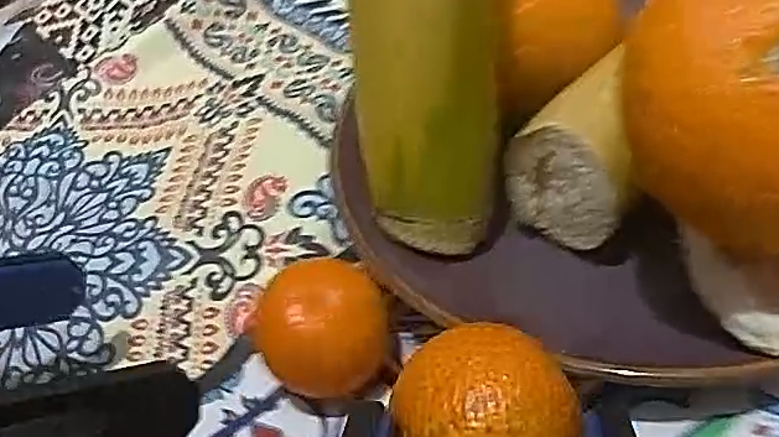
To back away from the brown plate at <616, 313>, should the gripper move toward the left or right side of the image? left
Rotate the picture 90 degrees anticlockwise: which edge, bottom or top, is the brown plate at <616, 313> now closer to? top
